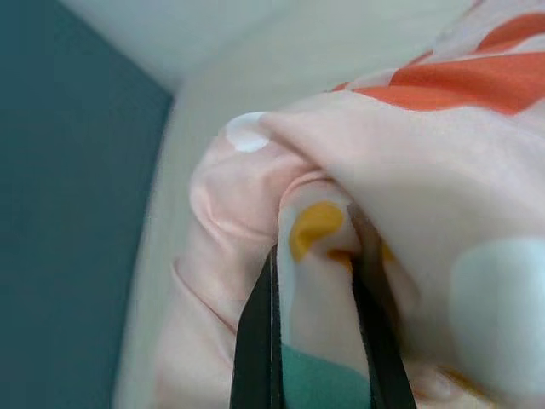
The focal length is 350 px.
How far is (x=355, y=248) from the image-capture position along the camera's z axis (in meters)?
0.070

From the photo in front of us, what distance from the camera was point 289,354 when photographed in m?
0.063

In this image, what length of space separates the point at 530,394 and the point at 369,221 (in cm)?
4.3

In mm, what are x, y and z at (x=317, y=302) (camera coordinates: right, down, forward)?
(8, 19, 64)

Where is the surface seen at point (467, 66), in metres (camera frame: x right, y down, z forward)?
(0.049, -0.033, 0.086)

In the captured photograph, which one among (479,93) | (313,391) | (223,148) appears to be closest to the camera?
(313,391)

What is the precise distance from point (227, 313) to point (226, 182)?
42 mm

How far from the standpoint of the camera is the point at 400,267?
6.9 cm

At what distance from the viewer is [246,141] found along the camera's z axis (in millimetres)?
108

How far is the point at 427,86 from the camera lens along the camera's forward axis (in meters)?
0.088

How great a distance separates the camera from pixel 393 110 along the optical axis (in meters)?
0.076

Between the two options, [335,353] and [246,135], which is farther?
[246,135]

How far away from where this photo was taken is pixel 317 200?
0.073 m

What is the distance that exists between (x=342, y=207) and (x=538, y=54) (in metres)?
0.066

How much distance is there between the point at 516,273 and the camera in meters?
0.067

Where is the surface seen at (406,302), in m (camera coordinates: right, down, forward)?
(0.028, 0.021, 0.070)

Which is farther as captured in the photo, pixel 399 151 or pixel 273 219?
pixel 273 219

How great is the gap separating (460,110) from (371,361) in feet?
0.179

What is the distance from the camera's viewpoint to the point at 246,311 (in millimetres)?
71

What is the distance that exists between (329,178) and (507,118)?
41mm

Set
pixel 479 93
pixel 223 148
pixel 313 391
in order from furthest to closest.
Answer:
pixel 223 148 → pixel 479 93 → pixel 313 391

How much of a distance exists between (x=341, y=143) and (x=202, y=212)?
0.057 meters

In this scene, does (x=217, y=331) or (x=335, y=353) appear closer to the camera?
(x=335, y=353)
